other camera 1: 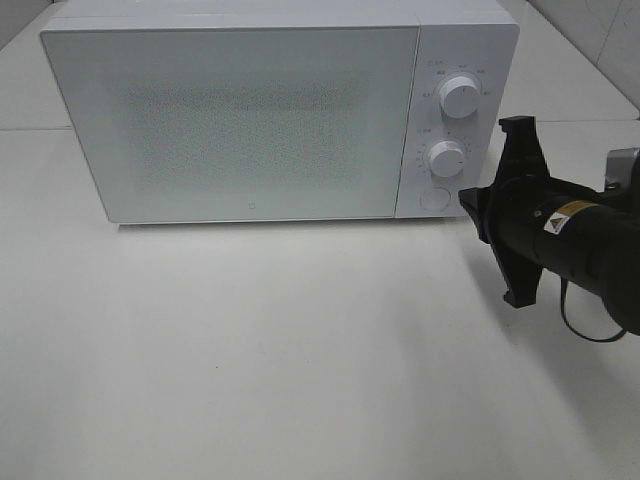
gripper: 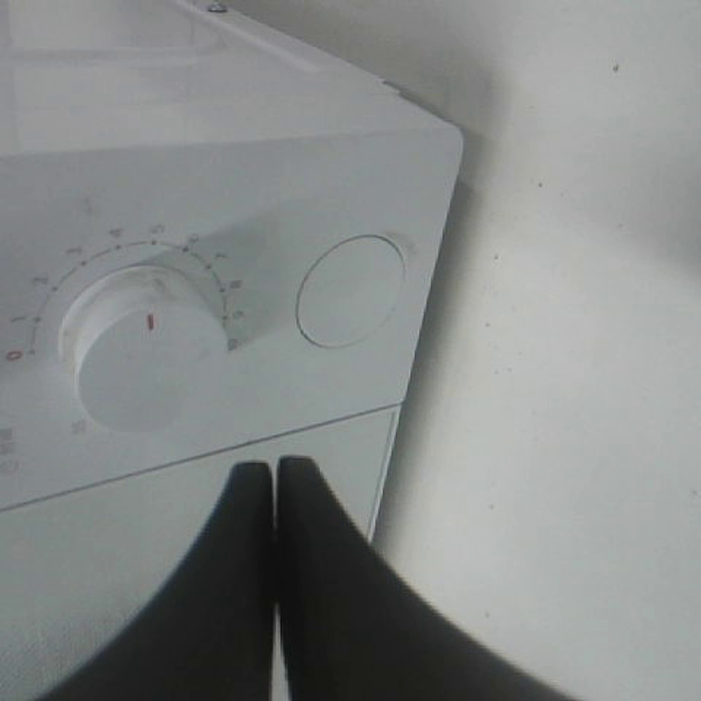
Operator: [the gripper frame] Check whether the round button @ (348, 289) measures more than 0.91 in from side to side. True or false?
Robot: True.
